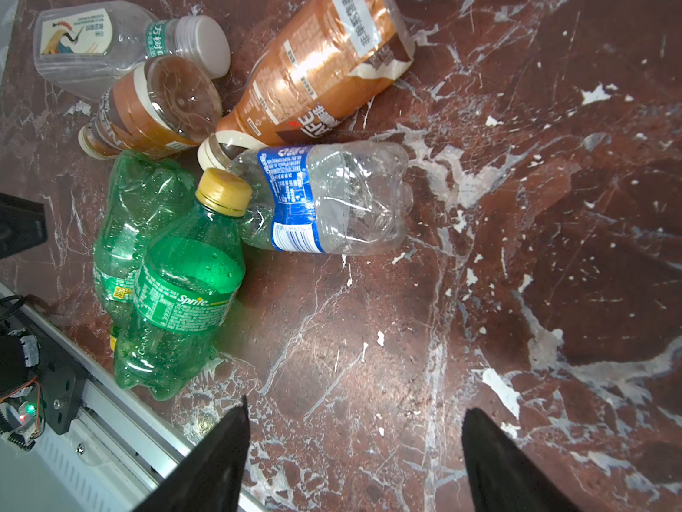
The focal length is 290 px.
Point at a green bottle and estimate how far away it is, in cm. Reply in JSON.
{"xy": [190, 279], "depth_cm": 17.9}
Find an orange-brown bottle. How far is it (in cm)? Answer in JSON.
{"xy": [158, 114], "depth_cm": 19.9}
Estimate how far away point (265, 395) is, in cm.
22.5
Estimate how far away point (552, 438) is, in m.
0.16
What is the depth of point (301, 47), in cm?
15.6
